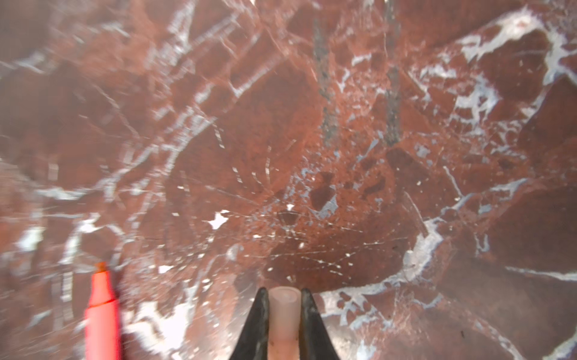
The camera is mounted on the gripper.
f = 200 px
Prompt: how far away is point (65, 109) from the camera in this shot
Use inches. A rough figure will do.
Response: 7in

Prompt: Can you tell how far point (73, 130) is from the camera, in inches? A rough figure will do.
Response: 7in

Prompt: What distance separates point (474, 289) from point (73, 130), in inches? A rough figure will do.
Response: 12in

Prompt: I want the one farther from the camera, point (375, 117) or point (140, 36).
Response: Point (140, 36)

Prompt: Which is the closer of the two, point (435, 328) or point (75, 280)?
Response: Point (435, 328)

